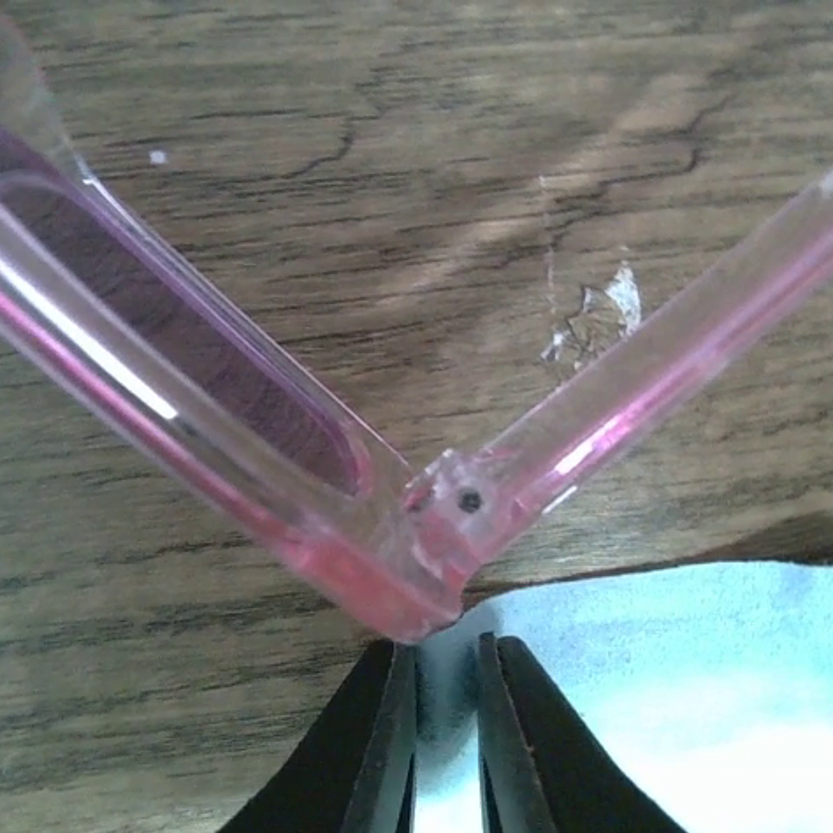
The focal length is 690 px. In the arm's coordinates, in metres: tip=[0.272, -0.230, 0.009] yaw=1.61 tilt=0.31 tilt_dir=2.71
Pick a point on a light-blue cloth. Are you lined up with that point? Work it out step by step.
Light-blue cloth: pixel (800, 703)
Spot straight below the gripper: (447, 678)
Error right in the picture ≈ 0.056 m
Error up in the picture ≈ -0.010 m
Picture right, in the arm's axes = (cos(yaw), sin(yaw)) = (cos(1.61), sin(1.61)) = (-0.039, 0.999)
Picture up, in the arm's axes = (-sin(yaw), cos(yaw)) = (-0.999, -0.039)
Move = error right × picture right + error up × picture up = 0.056 × (-0.039, 0.999) + (-0.010) × (-0.999, -0.039) = (0.008, 0.056) m
New position = tip + move = (0.272, -0.230) + (0.008, 0.056) = (0.280, -0.174) m
Distance to move = √(0.008² + 0.056²) = 0.057 m
Lined up (within 0.02 m)? 0.057 ≥ 0.02, so no
